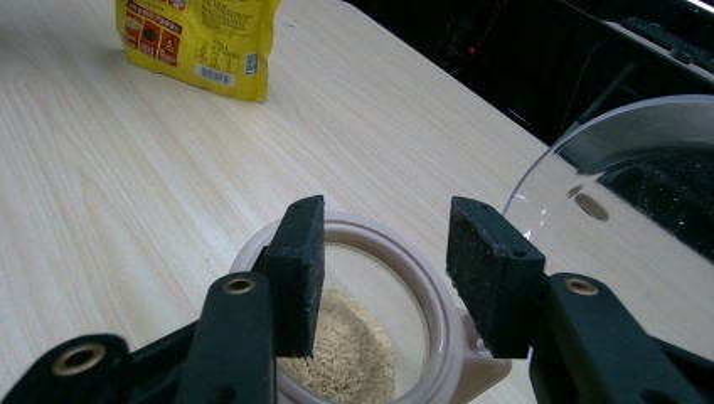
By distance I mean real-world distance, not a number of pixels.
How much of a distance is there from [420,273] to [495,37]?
2069mm

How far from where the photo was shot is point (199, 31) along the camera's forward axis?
29.1 centimetres

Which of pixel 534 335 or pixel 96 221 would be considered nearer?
pixel 534 335

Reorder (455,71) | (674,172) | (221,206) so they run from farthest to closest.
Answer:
(455,71), (221,206), (674,172)

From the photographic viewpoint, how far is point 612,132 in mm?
112

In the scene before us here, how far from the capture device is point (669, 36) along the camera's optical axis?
1.272 m

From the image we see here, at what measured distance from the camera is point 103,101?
0.273m

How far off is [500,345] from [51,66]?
0.360m

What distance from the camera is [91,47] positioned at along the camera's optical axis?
312 mm

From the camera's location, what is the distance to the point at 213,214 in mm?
237

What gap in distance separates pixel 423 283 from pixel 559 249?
0.047 m

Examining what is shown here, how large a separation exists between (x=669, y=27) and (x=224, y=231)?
71.79 inches

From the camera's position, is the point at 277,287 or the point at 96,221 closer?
the point at 277,287

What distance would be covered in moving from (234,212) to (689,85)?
54.11 inches

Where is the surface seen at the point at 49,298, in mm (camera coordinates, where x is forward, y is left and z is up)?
(171, 144, -46)

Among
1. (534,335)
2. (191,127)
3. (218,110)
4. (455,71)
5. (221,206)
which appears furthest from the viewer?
(455,71)

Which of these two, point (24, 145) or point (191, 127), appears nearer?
point (24, 145)

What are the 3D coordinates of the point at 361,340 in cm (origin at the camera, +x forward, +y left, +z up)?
(15.4, -0.2, -5.9)

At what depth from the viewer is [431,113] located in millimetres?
468

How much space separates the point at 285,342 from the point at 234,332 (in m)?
0.022

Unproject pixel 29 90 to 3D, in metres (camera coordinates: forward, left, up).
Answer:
(0.255, 0.229, 0.078)

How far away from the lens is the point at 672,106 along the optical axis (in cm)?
9.9

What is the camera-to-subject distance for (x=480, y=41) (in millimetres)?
1955
